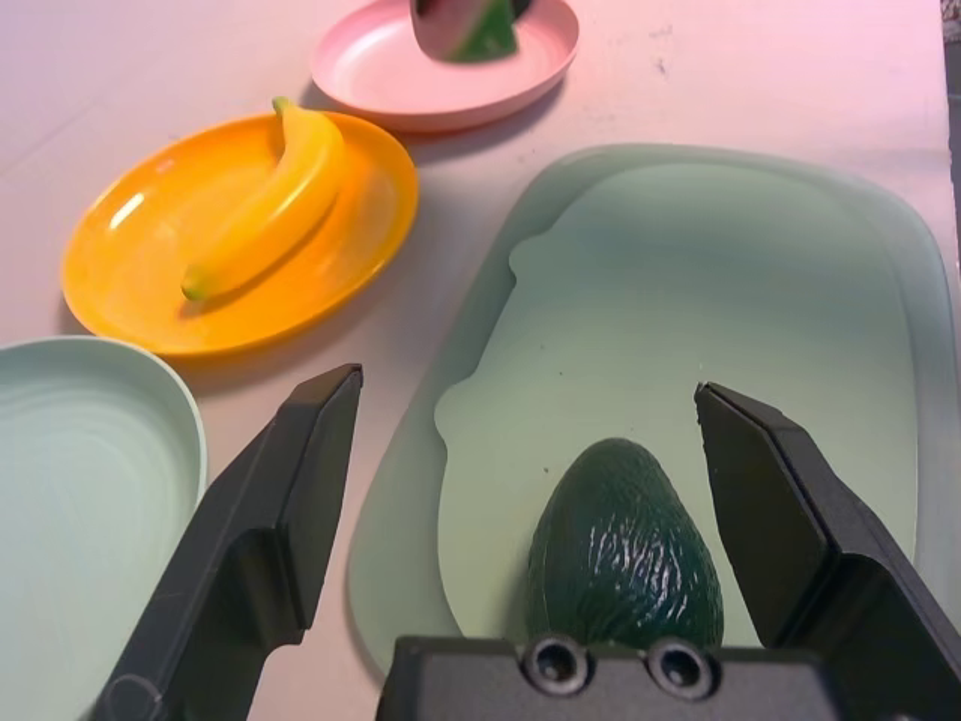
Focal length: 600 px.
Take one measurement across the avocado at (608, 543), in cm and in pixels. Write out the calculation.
Actual span ≈ 4.8 cm
Edge pixels: (532, 543), (704, 543)
Span in pixels = 704 − 532 = 172 px
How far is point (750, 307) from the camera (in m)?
0.268
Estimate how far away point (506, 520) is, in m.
0.219
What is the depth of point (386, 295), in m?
0.301
